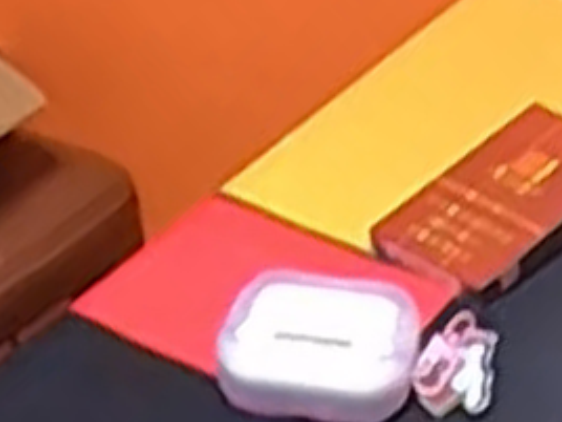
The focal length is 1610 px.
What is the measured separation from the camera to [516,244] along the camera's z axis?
597 millimetres

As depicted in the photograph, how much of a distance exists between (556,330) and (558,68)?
186 mm

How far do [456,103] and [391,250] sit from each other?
121 mm

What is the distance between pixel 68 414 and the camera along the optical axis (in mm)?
540

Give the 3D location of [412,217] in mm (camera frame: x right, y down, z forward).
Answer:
(50, 2, 614)

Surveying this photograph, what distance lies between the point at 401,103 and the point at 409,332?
0.182m

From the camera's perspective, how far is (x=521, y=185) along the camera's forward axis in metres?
0.618

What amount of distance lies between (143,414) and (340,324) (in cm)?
7.1

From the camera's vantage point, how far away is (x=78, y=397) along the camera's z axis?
1.795 feet

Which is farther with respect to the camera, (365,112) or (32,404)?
(365,112)

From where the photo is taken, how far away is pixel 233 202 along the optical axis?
64.7 centimetres

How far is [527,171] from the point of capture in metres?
0.624

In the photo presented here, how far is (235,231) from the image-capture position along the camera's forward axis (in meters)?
0.631

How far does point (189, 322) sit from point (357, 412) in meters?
0.075

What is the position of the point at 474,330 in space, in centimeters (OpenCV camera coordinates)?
(6.6, 4.1, 54.5)

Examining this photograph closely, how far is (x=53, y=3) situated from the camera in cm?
126.1

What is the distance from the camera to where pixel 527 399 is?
0.542 metres

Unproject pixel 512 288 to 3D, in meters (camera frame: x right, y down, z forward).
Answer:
(0.086, 0.029, 0.597)

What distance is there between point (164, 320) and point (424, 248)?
9.9 centimetres
